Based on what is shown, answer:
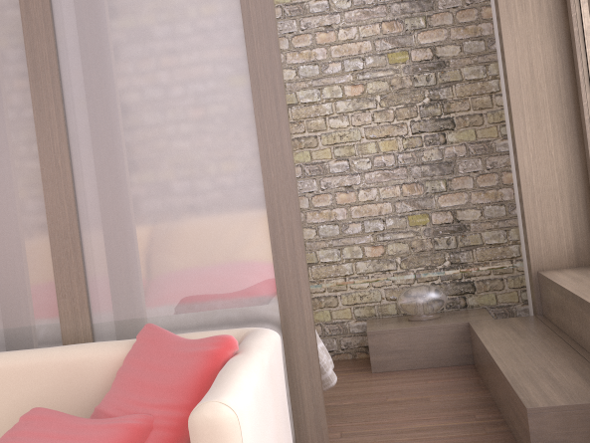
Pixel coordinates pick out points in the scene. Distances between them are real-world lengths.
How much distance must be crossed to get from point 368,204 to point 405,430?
184 cm

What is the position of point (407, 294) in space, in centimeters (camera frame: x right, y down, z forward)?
(65, 42, 525)

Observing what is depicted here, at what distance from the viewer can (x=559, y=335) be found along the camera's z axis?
4420mm

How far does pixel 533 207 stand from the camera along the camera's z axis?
4991mm

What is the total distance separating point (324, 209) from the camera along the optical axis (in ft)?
18.1

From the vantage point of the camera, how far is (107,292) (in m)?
2.76

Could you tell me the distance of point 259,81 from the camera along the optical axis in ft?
8.75

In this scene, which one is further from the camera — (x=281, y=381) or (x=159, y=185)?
(x=159, y=185)

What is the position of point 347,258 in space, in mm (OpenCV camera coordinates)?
(323, 227, 5529)

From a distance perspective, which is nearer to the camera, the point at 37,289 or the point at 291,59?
the point at 37,289

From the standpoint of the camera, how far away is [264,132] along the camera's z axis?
267 centimetres

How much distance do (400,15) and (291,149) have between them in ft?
9.86

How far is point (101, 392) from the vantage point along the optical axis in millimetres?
2508

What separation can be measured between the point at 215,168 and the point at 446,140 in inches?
117

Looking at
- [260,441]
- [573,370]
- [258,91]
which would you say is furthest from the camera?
[573,370]

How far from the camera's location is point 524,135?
4.97m

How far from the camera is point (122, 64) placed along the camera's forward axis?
2709mm

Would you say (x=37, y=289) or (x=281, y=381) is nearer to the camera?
(x=281, y=381)

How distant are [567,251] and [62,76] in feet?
10.6

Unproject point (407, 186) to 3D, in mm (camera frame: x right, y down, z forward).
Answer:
(683, -215, 5473)

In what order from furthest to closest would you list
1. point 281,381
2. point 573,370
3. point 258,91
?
point 573,370
point 258,91
point 281,381

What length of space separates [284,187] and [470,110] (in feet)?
9.84

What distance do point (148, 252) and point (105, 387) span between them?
1.48ft
